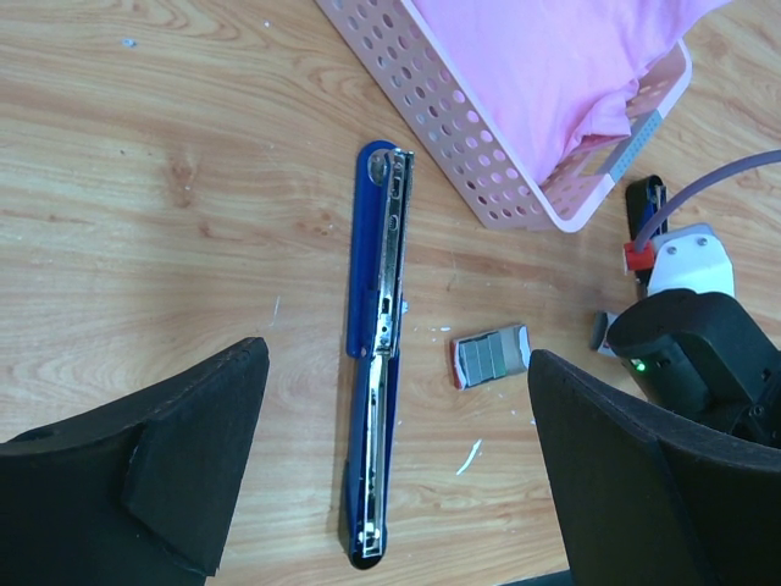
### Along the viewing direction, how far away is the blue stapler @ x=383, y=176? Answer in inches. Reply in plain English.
12.6 inches.

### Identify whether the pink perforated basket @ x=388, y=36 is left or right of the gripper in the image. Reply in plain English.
From what I can see, left.

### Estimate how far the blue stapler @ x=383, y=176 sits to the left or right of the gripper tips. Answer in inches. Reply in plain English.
Roughly 0.5 inches left.

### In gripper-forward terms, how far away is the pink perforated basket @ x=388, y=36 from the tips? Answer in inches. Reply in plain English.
About 9.0 inches along the axis.

